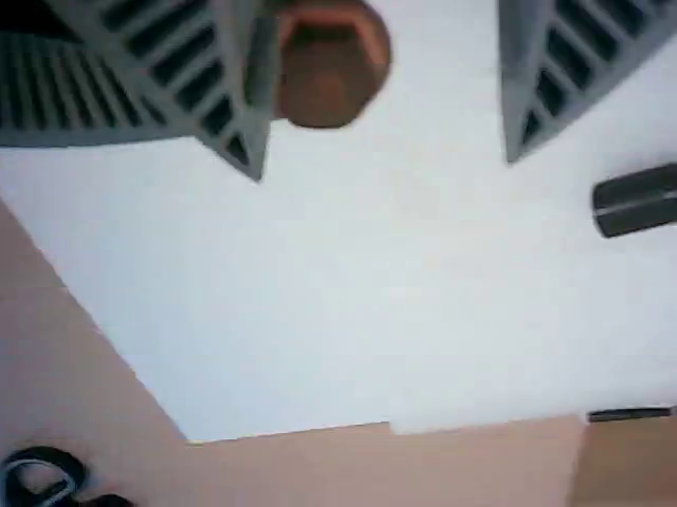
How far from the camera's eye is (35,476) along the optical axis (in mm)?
212

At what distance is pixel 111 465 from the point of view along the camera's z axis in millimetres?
220

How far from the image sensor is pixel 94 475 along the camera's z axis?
22.2cm

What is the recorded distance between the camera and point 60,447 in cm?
21.5

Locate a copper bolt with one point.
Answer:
[329,69]

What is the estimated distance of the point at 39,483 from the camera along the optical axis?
21.2 centimetres

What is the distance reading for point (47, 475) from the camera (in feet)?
0.697
